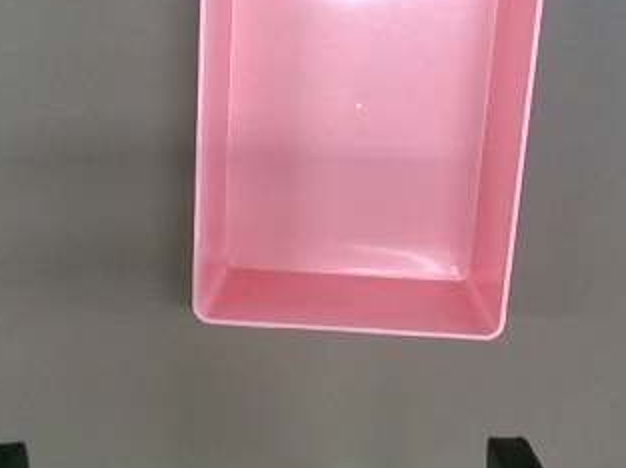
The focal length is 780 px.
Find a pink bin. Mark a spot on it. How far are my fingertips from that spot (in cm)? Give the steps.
Where the fingertips would meet: at (259, 453), depth ≈ 16.4 cm
Pink bin: at (371, 23), depth ≈ 64.4 cm
Ahead = object depth - fingertip depth = 64.4 - 16.4 = 48.0 cm
Right of the fingertips ≈ 6.1 cm
Down from the fingertips ≈ -18.3 cm
Distance = √(ahead² + right² + down²) = √(48.0² + 6.1² + (-18.3)²) = 51.7 cm
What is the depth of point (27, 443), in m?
0.746
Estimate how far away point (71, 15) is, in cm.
65.0
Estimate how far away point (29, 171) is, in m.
0.683
